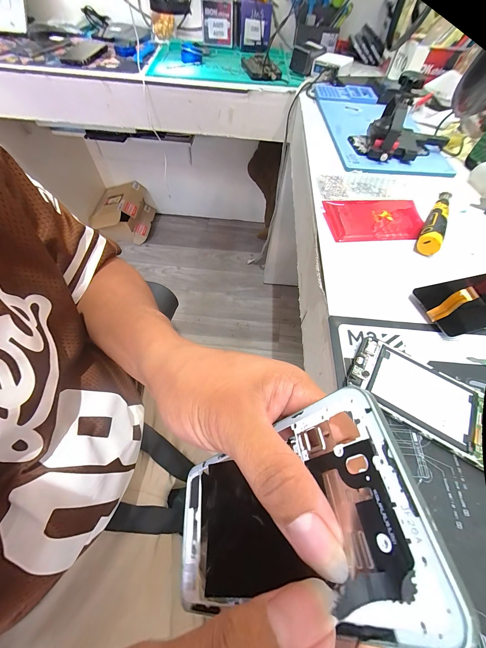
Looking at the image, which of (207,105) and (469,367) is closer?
(469,367)

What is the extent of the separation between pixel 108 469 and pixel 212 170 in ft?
4.264

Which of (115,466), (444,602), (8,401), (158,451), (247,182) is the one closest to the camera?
(444,602)

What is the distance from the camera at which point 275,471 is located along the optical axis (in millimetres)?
96

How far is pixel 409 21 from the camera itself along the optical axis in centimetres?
80.4

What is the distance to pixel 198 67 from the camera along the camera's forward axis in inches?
25.70

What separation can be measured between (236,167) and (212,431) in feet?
4.222

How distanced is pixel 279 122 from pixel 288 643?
3.031ft

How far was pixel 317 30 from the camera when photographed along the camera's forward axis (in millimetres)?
753

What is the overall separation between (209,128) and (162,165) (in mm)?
543

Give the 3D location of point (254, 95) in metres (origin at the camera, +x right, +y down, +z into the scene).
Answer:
(0.030, -0.592, 0.626)

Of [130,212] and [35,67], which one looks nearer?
[35,67]

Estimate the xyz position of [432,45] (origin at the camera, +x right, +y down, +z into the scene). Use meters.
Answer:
(0.499, -0.734, 0.638)

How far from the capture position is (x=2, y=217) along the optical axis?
16.1cm

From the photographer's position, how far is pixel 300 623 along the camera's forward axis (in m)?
0.076

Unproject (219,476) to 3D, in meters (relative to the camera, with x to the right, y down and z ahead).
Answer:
(-0.014, 0.090, 0.142)

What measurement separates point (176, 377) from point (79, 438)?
170 mm

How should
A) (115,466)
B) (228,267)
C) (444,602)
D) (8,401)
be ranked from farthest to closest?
(228,267)
(115,466)
(8,401)
(444,602)

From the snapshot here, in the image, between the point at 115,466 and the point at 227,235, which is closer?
the point at 115,466

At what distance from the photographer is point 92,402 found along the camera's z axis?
25.4 cm

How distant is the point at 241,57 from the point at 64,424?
38.00 inches

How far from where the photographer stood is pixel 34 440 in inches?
7.92

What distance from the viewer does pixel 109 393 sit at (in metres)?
0.268
